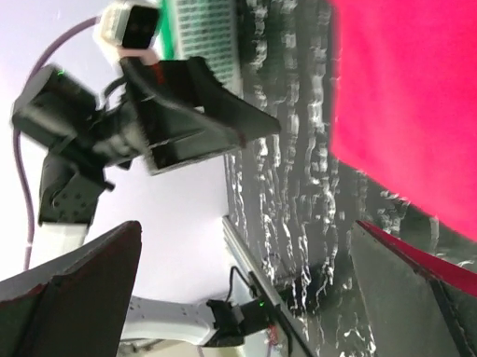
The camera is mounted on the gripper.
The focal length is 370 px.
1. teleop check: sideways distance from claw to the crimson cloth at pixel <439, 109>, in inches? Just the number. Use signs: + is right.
4.8
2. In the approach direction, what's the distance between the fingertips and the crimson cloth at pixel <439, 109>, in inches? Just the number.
4.0
